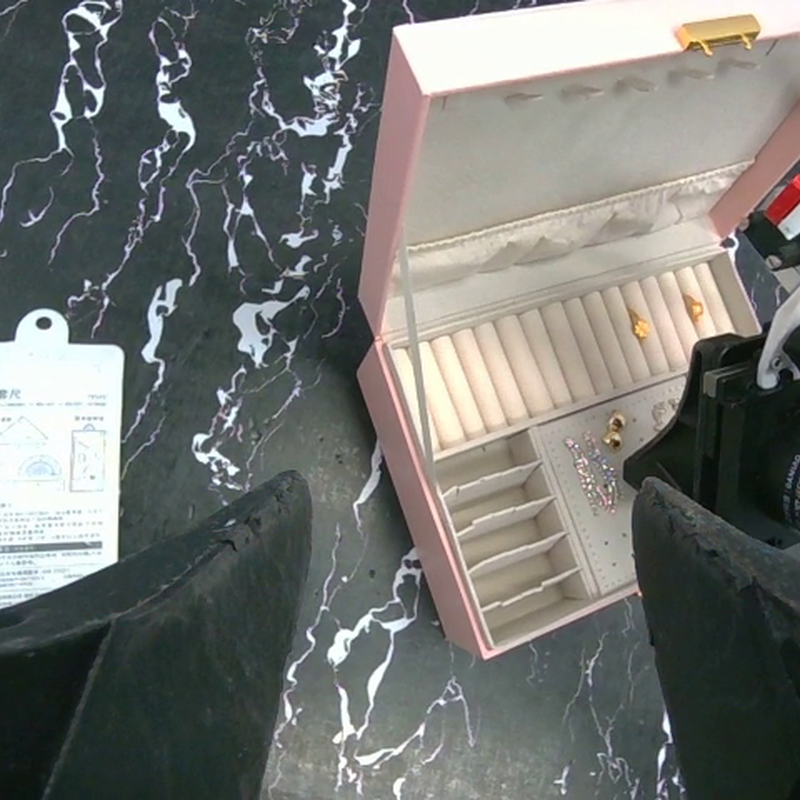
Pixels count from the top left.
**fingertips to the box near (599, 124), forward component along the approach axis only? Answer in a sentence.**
The gripper's remaining advance to be level with the box near (599, 124) is 203 mm.

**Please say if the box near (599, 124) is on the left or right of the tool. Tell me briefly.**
The box near (599, 124) lies to the gripper's right.

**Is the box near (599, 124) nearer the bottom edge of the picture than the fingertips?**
No.

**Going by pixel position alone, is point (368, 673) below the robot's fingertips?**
Yes.

